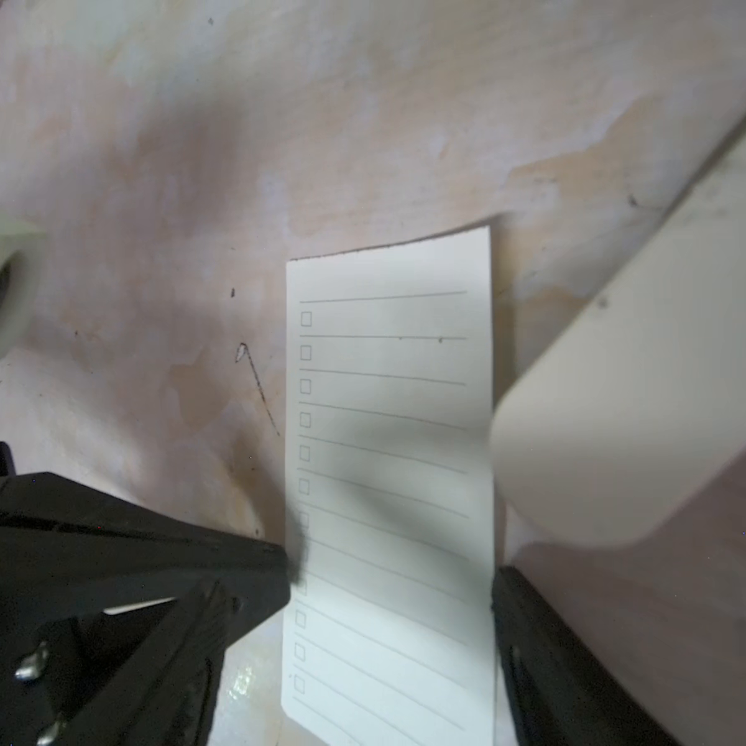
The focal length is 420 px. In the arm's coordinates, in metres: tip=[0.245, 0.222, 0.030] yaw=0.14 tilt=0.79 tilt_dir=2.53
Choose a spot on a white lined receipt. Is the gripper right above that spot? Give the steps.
White lined receipt: at (388, 625)
Going straight down, the gripper lands at: (413, 564)
Gap right in the picture ≈ -0.009 m
Gap up in the picture ≈ -0.018 m
Picture right, in the arm's axes = (cos(yaw), sin(yaw)) = (cos(0.14), sin(0.14)) = (0.990, 0.140)
Picture up, in the arm's axes = (-sin(yaw), cos(yaw)) = (-0.140, 0.990)
Move = gap right × picture right + gap up × picture up = -0.009 × (0.990, 0.140) + (-0.018) × (-0.140, 0.990) = (-0.006, -0.019) m
Goal = tip + move = (0.245, 0.222) + (-0.006, -0.019) = (0.239, 0.203) m
Length of the move = √((-0.006)² + (-0.019)²) = 0.01992 m
Lined up (within 0.02 m)? 0.01992 < 0.02, so yes
